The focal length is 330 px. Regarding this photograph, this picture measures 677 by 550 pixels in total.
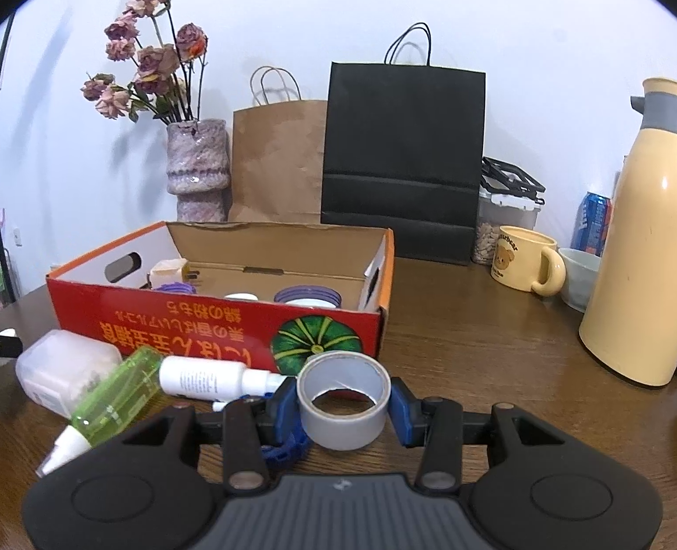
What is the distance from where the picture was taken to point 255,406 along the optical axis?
94 millimetres

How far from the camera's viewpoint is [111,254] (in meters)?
0.329

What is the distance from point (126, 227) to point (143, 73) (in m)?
0.517

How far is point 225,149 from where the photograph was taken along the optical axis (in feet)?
2.135

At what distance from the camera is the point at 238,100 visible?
618 mm

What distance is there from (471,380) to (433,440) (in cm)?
19.4

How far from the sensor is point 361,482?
0.052m

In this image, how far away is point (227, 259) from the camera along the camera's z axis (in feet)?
1.466

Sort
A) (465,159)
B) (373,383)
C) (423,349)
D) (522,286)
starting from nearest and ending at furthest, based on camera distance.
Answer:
(373,383), (423,349), (522,286), (465,159)

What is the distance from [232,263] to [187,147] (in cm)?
29.0

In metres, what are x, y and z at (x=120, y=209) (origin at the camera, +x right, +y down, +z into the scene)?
(-0.633, -0.209, 0.788)

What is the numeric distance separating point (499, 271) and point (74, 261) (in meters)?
0.557

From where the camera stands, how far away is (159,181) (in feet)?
2.402

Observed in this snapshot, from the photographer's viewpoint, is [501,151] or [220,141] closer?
[501,151]

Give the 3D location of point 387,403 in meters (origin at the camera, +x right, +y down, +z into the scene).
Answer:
(0.019, 0.051, 0.122)

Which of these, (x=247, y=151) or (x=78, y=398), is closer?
(x=78, y=398)

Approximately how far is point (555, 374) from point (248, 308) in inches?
10.52

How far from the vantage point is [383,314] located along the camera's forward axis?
0.191 m

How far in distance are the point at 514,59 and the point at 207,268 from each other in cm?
67.3

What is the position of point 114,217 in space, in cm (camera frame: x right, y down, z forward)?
(-66.8, -18.9, 80.4)

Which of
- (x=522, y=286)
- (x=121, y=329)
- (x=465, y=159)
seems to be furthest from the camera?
(x=465, y=159)

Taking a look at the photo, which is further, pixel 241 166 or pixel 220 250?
pixel 241 166

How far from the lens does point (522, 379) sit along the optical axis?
23.5 cm
